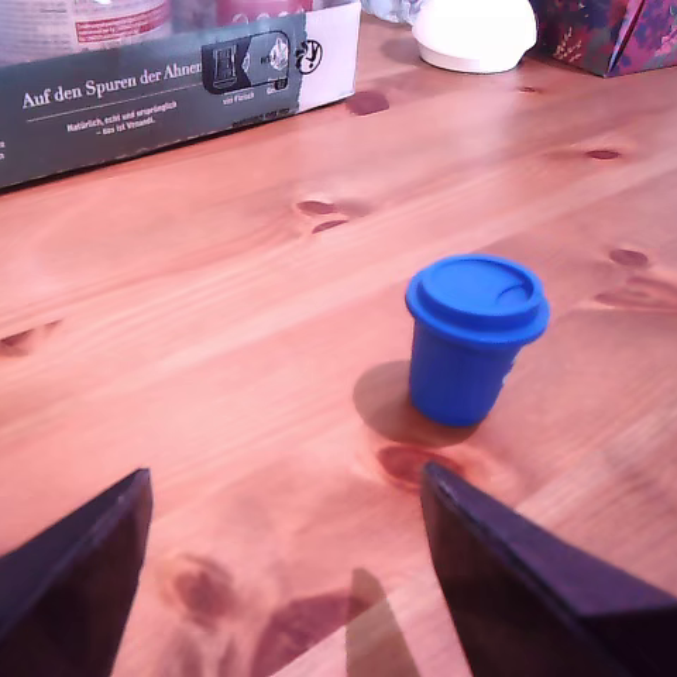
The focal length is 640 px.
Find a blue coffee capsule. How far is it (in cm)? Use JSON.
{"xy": [471, 339], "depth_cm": 15.6}
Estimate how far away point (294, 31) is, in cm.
32.9
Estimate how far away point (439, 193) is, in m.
0.296
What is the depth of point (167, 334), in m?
0.214
